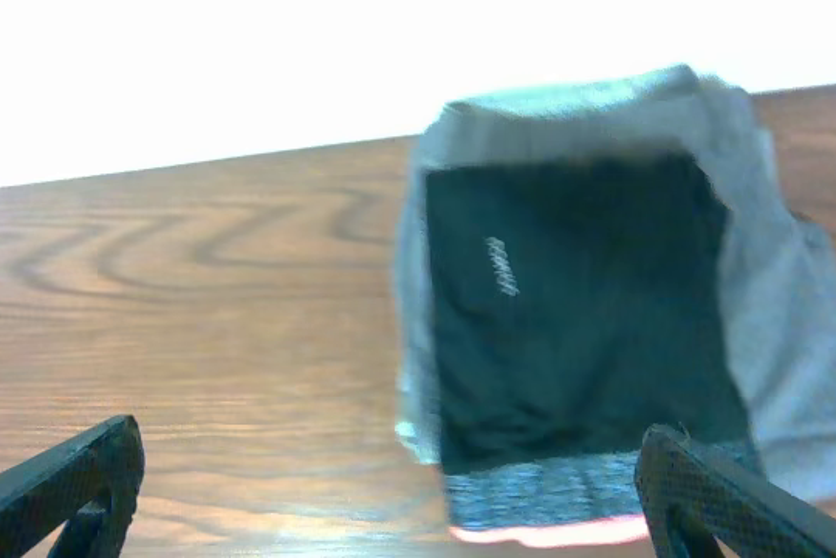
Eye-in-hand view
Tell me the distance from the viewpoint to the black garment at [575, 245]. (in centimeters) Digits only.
34.2
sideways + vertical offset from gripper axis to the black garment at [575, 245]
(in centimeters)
right by 12.4 / down by 5.1
